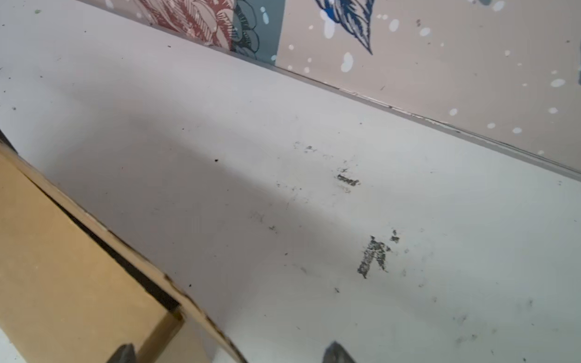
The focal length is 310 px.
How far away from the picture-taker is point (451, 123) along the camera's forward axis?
1.690 ft

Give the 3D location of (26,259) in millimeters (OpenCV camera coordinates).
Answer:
(-123, 34, 126)

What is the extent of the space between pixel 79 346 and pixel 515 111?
0.542m

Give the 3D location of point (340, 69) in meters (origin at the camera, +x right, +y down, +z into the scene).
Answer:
(0.072, -0.165, 0.516)

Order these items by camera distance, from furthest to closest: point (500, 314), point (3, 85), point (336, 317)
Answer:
point (3, 85), point (500, 314), point (336, 317)

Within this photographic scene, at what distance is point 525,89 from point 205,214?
0.424 metres

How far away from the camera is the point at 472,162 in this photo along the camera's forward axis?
0.455m

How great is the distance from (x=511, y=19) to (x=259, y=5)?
1.048ft

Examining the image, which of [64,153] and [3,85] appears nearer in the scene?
[64,153]

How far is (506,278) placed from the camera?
0.367m

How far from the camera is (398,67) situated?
489 mm

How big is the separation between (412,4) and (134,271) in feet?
1.470

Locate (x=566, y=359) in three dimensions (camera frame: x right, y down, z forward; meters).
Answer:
(0.238, 0.148, 0.332)

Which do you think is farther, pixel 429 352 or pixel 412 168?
pixel 412 168

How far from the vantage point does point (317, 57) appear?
1.691ft

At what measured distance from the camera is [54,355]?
0.113 m

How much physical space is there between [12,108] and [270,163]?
0.368 metres

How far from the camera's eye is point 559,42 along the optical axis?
41.5 centimetres

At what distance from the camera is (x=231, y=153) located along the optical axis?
0.396 meters

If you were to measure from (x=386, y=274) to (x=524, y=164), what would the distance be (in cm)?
25.8

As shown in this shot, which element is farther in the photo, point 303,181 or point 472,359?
point 303,181

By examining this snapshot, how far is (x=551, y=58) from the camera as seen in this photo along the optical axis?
42.7 cm

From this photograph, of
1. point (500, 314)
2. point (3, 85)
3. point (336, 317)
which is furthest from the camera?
point (3, 85)
